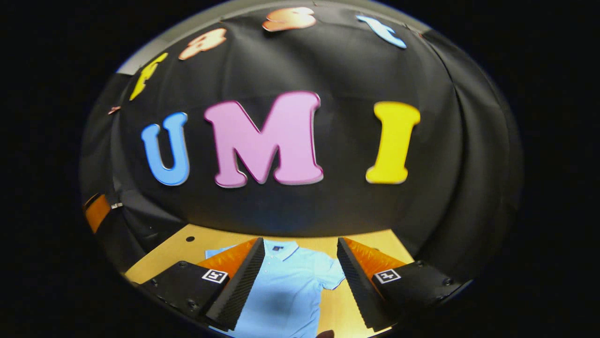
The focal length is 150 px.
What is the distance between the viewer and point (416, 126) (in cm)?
37.0

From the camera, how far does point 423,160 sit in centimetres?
41.5

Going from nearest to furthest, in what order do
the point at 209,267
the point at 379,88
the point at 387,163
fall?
the point at 209,267 → the point at 379,88 → the point at 387,163

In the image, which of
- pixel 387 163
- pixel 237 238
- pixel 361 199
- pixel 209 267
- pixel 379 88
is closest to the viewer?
pixel 209 267

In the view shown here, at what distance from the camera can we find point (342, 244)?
12.1cm

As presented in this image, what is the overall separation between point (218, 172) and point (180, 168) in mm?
187

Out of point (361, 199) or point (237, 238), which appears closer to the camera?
point (361, 199)

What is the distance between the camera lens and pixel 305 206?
0.506 meters

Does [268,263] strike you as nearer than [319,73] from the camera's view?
No

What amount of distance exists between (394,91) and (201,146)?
2.187 feet

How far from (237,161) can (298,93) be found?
11.63 inches

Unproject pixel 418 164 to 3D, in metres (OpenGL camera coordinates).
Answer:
(0.432, 0.037, -0.422)

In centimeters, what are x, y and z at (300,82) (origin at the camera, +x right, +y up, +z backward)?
(-0.1, 29.6, -35.8)

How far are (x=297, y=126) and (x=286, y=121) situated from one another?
1.39 inches

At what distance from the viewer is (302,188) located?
0.473 meters

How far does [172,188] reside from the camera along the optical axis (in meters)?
0.479

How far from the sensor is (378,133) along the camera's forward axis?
0.399 metres

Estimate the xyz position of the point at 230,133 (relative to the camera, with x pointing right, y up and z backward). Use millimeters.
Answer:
(-212, 135, -403)

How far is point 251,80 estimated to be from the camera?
1.165 ft

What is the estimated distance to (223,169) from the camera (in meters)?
0.444

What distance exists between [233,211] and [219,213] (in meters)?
0.085

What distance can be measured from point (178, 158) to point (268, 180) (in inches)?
14.66
